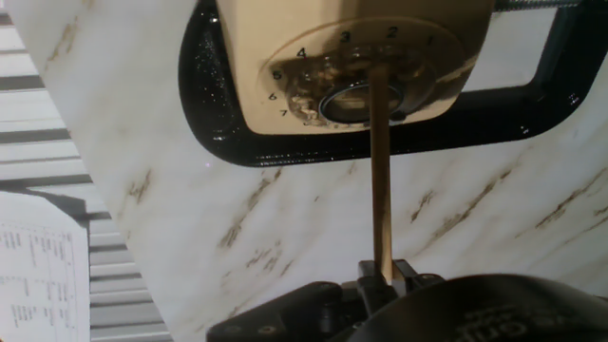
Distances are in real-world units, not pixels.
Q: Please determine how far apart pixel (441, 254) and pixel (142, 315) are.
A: 34.6 cm
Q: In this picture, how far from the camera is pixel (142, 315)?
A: 50.0 cm
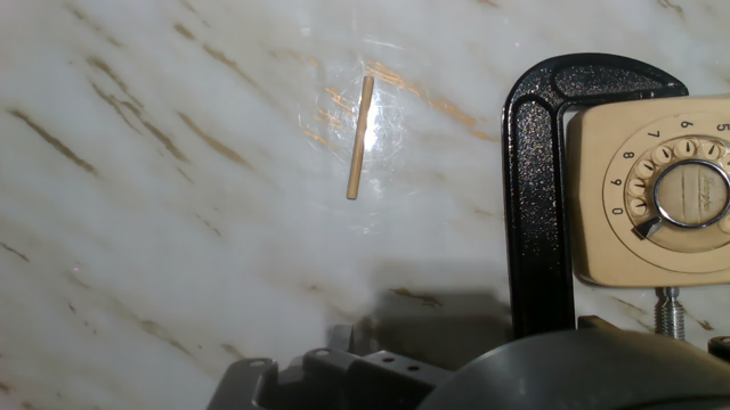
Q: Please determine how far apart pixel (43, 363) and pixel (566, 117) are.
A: 47.5 cm
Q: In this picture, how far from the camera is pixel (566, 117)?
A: 41.8 cm
